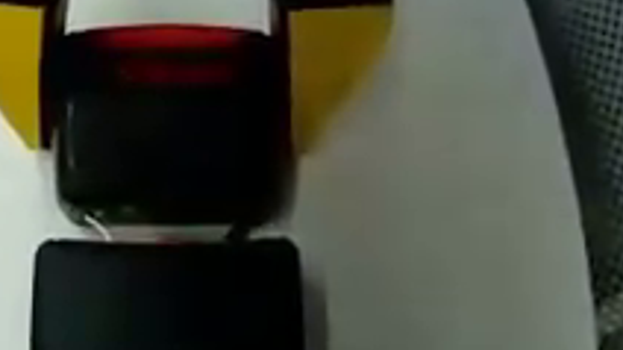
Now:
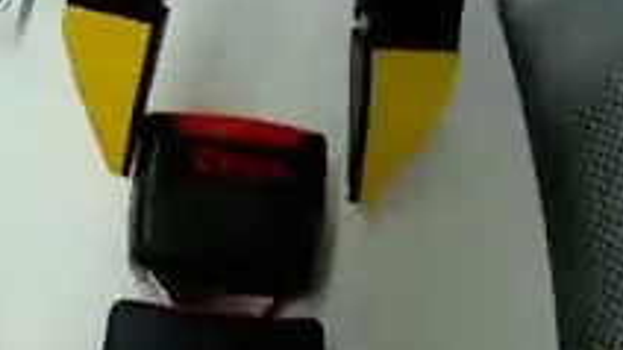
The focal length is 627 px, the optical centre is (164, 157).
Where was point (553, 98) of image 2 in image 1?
[566, 0]
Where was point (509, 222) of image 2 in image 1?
[517, 135]
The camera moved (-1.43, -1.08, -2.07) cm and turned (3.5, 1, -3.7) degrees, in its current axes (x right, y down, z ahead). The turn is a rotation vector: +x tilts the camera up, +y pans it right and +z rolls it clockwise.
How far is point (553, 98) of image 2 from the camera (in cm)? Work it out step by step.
In image 1: (566, 0)
Lens distortion: too large to triangulate
Estimated depth ≈ 22.5 cm
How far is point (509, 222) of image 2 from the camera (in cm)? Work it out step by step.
In image 1: (517, 135)
Lens distortion: too large to triangulate
Estimated depth ≈ 18.1 cm
